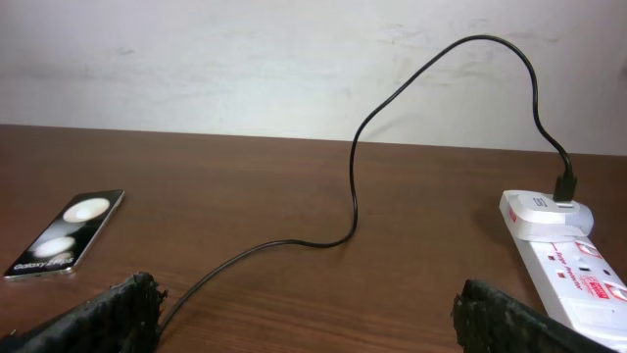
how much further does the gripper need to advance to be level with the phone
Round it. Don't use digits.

Nine inches

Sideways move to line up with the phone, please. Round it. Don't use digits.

Twelve inches to the left

